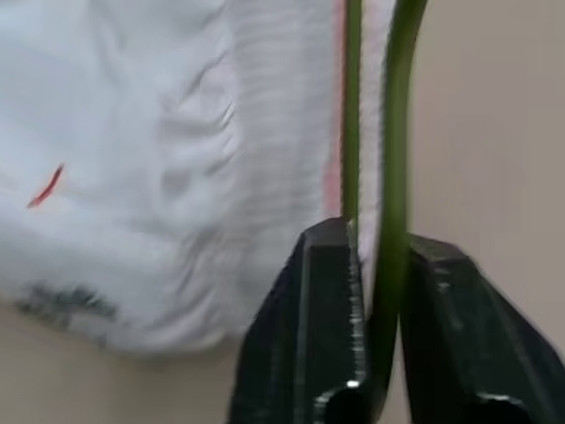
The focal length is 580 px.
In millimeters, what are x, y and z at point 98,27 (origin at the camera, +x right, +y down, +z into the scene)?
(-43, -43, 138)

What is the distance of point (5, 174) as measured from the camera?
124 millimetres

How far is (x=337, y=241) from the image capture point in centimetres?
8.1

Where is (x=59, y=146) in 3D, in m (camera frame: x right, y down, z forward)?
(-0.048, -0.014, 0.128)

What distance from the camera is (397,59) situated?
0.271ft

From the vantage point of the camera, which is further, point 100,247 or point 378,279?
point 100,247

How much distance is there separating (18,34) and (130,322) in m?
0.071

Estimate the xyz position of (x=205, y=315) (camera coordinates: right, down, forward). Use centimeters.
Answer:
(-1.6, 2.1, 12.3)

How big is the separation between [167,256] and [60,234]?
2.2 centimetres

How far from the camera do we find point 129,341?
0.399 feet

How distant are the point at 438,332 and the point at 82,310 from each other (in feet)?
0.262

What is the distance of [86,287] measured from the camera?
0.394ft

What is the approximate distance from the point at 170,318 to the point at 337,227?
0.050m

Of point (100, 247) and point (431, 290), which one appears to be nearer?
point (431, 290)

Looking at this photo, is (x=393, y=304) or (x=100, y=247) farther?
(x=100, y=247)

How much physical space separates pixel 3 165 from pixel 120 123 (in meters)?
0.025

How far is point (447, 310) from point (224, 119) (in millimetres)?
76

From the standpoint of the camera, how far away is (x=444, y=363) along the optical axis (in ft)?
0.214

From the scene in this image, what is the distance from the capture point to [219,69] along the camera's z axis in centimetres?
13.2

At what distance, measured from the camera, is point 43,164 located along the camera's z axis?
127 mm

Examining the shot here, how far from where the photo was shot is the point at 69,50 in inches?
5.37
